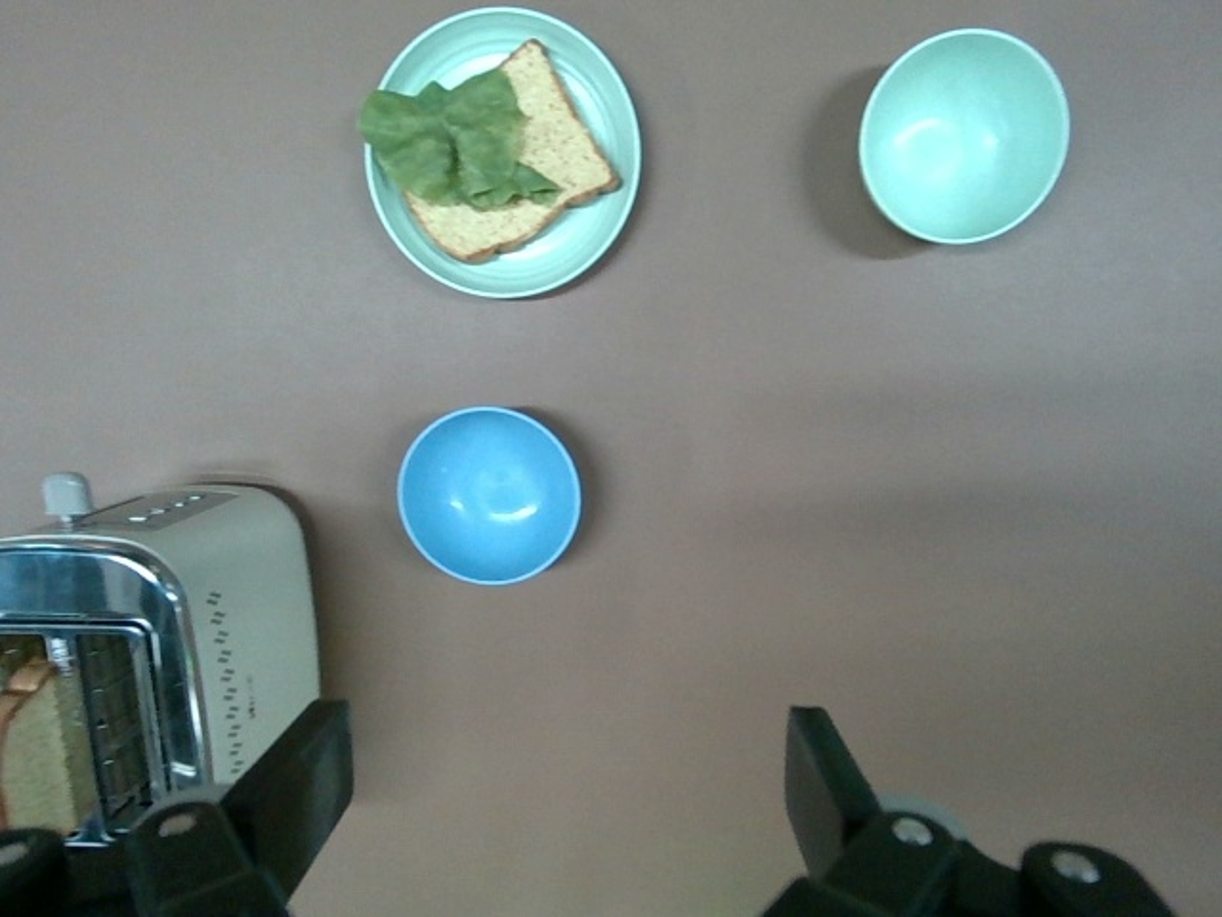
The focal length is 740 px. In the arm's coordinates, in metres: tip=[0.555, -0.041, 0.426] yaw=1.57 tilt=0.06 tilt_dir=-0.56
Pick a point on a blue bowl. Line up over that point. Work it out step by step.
Blue bowl: pixel (489, 488)
Spot straight below the gripper: (622, 468)
Error right in the picture ≈ -0.105 m
Error up in the picture ≈ -0.013 m
Picture right, in the arm's axes = (cos(yaw), sin(yaw)) = (cos(1.57), sin(1.57)) = (0.001, 1.000)
Picture up, in the arm's axes = (-sin(yaw), cos(yaw)) = (-1.000, 0.001)
Move = error right × picture right + error up × picture up = -0.105 × (0.001, 1.000) + (-0.013) × (-1.000, 0.001) = (0.013, -0.105) m
Goal = tip + move = (0.555, -0.041) + (0.013, -0.105) = (0.568, -0.146) m
Length of the move = √(0.013² + (-0.105)²) = 0.106 m
Lined up before the move (within 0.02 m)? 0.106 ≥ 0.02, so no
